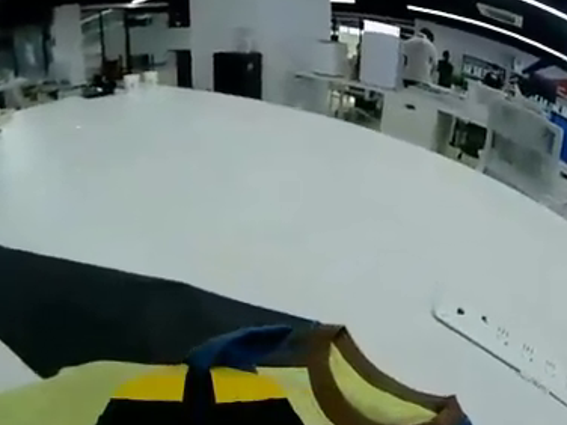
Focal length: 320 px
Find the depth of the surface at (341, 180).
54.1 cm
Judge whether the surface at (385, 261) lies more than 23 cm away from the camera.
Yes
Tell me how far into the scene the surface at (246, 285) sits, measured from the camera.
29.5 cm
